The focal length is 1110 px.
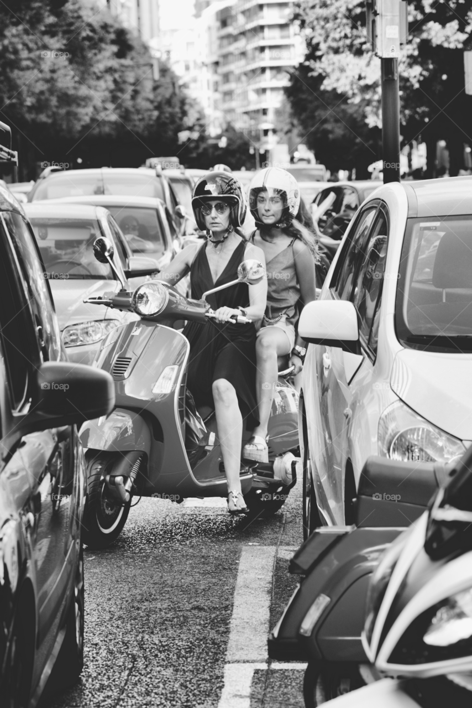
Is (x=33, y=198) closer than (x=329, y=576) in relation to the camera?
No

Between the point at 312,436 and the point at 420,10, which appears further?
the point at 420,10

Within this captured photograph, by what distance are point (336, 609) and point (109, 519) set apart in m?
3.62

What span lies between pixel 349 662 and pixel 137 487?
11.4ft

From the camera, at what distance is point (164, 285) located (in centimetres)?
554

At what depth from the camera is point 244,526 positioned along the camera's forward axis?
6.11 metres

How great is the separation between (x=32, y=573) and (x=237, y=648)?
1.60 m

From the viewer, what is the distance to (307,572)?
222 cm

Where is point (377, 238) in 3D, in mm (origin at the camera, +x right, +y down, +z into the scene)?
(601, -490, 4715)

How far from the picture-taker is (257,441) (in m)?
5.91

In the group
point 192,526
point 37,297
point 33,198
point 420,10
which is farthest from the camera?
point 420,10

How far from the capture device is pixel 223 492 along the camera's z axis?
575cm

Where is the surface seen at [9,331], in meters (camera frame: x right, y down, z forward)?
(-0.65, -0.07, 3.19)

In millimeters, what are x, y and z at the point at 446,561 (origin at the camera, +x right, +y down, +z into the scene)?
(327, 321, 1719)

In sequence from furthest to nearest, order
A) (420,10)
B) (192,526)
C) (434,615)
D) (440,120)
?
1. (440,120)
2. (420,10)
3. (192,526)
4. (434,615)

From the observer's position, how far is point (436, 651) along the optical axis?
5.46 ft

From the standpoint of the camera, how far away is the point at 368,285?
15.1ft

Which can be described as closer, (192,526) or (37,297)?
(37,297)

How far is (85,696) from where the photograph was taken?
3.82 metres

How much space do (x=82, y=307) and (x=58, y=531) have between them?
18.1 feet

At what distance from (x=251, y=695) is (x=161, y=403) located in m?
2.05

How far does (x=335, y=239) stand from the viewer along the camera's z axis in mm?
15188

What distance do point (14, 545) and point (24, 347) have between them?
84 centimetres
